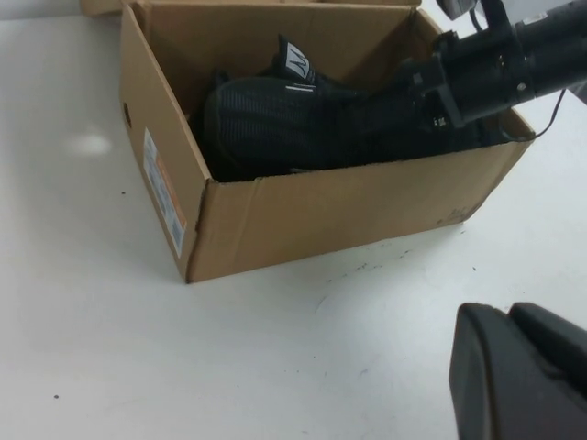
Distance of the shoe at (x=275, y=118) from the lens (cm)? 46.0 centimeters
depth from camera for the surface at (x=450, y=69)
[cm] 41.7 centimeters
Please estimate how far the orange-and-white sticker at (x=162, y=188) lies from the shoe at (x=275, y=118). [cm] 11.0 centimeters
Range to the orange-and-white sticker at (x=162, y=188) (cm)? 46.1 centimeters
